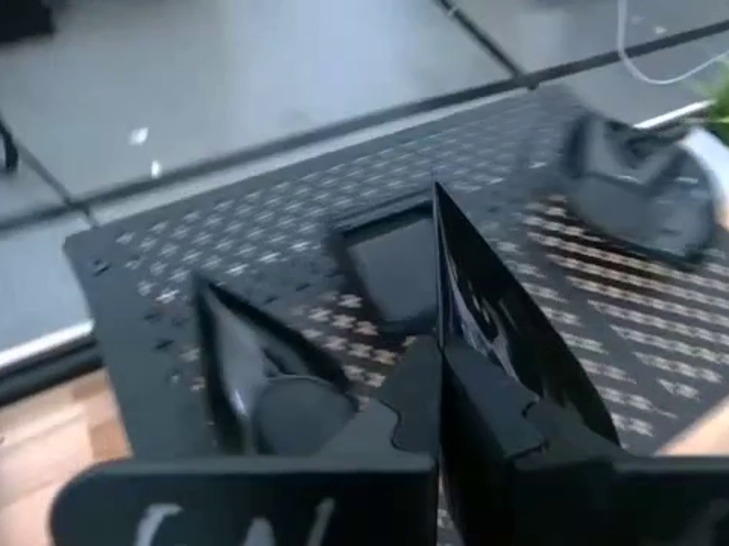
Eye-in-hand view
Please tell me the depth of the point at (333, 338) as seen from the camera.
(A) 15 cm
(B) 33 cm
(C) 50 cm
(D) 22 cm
(D) 22 cm
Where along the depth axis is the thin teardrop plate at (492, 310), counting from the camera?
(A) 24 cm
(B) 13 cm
(B) 13 cm
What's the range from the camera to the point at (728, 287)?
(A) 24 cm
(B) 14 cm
(A) 24 cm
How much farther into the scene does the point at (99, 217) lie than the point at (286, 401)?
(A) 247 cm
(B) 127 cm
(B) 127 cm
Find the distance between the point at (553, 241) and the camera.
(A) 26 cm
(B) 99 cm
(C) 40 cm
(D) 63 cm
(A) 26 cm
